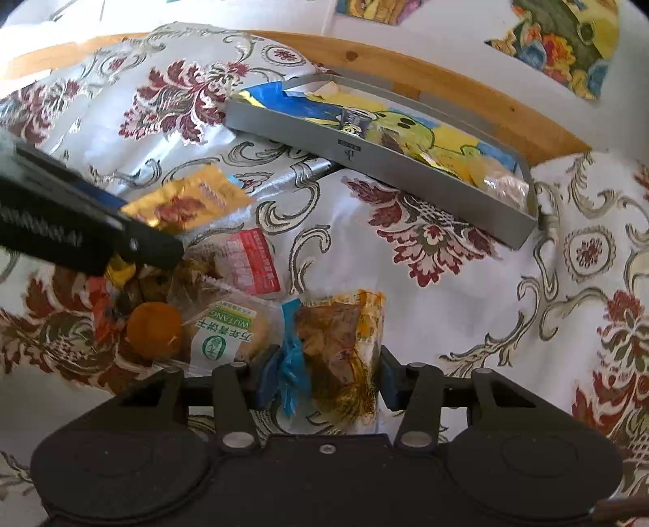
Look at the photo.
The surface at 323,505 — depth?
About 40 millimeters.
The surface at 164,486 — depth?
About 38 millimeters.
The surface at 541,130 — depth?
About 355 millimeters.
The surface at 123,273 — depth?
About 132 millimeters.
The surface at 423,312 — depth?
About 211 millimeters.
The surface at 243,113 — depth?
About 296 millimeters.
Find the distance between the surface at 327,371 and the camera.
About 121 millimeters.
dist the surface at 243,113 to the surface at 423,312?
About 280 millimeters.
